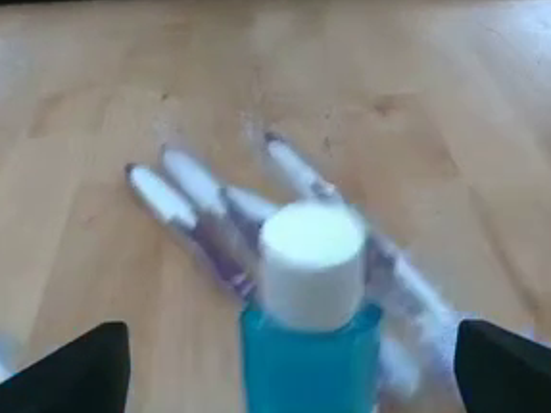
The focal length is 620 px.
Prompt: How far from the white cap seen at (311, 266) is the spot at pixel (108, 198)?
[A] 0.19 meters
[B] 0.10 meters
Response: A

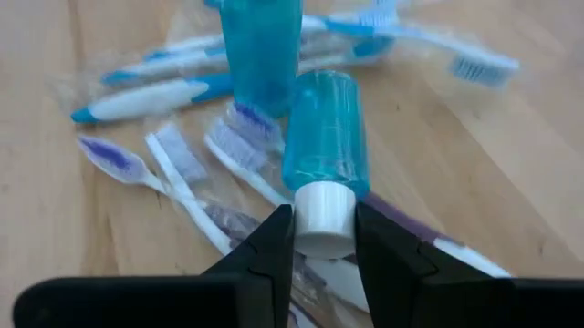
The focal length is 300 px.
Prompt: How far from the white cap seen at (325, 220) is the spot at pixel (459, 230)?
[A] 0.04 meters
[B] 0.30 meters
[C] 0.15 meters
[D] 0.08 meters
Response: D

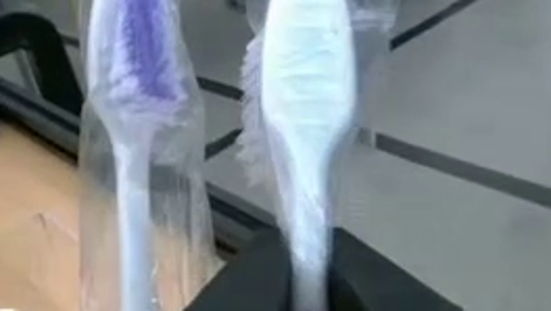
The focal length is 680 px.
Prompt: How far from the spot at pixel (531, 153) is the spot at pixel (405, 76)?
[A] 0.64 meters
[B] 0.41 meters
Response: A

